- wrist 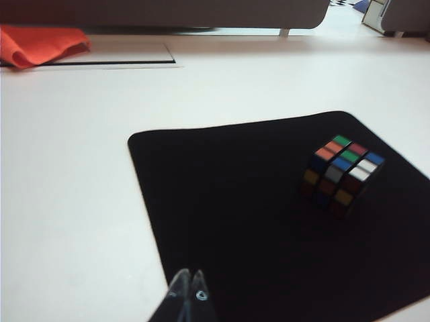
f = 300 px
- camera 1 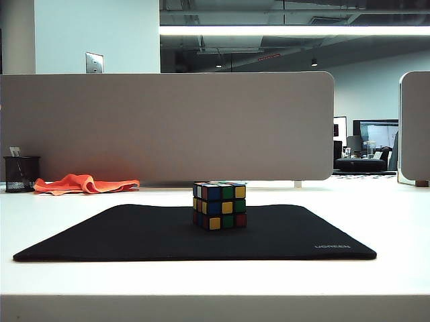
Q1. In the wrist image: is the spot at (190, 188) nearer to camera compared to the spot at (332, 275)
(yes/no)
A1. no

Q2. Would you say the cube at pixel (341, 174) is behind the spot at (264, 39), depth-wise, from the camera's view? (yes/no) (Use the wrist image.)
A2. no

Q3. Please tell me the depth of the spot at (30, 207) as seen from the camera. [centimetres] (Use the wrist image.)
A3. 29.1

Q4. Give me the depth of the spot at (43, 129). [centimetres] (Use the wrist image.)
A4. 37.9

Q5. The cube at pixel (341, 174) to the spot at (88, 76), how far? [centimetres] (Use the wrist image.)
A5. 41.1

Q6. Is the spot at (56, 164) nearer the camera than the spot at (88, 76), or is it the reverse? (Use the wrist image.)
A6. spot at (56, 164)

